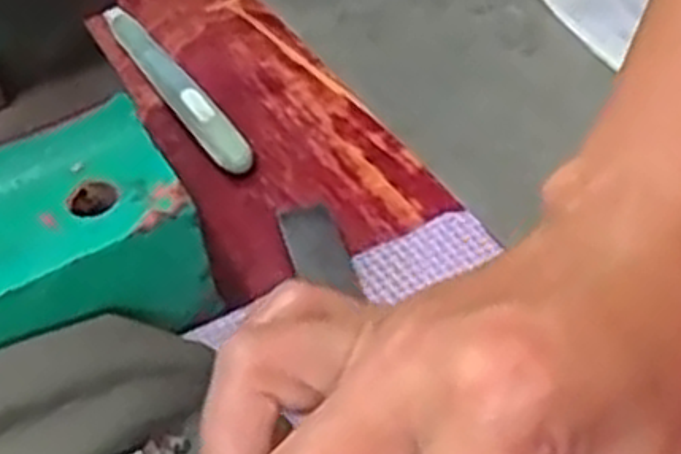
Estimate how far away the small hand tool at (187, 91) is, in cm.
44.5
